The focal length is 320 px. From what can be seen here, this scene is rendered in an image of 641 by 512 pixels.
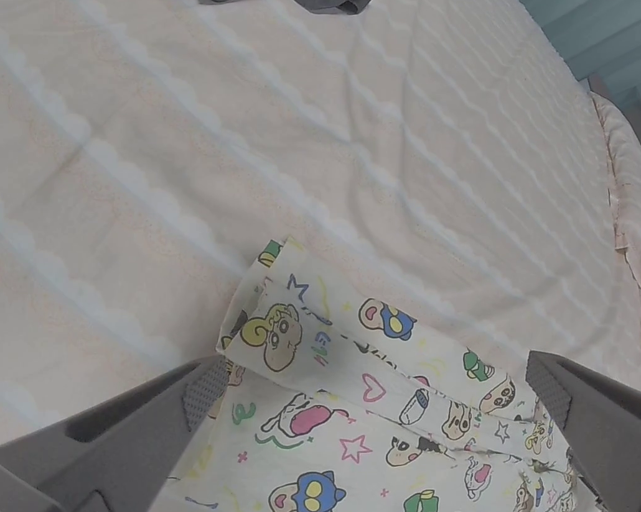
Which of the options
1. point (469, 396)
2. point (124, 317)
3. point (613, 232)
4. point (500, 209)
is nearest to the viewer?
point (124, 317)

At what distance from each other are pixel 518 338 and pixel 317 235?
303mm

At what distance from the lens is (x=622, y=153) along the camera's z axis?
27.96 inches

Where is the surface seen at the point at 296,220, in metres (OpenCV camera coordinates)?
(-0.019, -0.028, 0.255)

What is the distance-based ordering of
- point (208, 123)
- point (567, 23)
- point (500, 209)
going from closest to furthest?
1. point (208, 123)
2. point (500, 209)
3. point (567, 23)

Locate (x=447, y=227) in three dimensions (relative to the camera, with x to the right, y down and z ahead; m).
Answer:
(0.139, -0.030, 0.336)

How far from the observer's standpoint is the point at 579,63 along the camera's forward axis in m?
1.036

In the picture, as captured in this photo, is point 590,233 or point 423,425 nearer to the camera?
point 423,425

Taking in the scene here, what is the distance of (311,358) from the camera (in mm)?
218

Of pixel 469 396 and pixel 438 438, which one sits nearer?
pixel 438 438

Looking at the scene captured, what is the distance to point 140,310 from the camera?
19.6cm

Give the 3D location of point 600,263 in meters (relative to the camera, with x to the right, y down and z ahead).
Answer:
(0.612, 0.041, 0.555)

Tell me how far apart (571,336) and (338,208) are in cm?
46.7

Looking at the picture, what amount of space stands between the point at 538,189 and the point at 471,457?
1.425 feet

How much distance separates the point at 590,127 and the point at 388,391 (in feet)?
3.538

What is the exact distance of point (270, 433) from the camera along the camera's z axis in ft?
0.674

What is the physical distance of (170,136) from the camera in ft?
0.721

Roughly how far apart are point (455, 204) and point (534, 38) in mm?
833

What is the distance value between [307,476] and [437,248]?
238 millimetres

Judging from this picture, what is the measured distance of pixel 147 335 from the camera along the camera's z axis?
0.643 ft

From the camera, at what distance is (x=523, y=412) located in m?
0.340

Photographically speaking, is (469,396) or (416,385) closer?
(416,385)

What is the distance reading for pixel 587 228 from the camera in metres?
0.551
